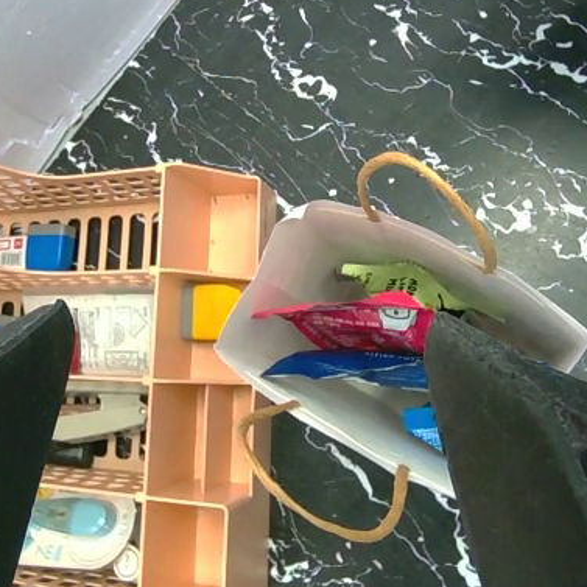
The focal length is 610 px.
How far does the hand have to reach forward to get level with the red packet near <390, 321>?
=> roughly 3 inches
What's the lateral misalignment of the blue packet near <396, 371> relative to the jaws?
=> right by 3 inches
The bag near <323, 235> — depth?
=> roughly 13 inches
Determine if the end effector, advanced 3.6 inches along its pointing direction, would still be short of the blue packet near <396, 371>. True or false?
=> false
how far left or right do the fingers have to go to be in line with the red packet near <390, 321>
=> right by 3 inches
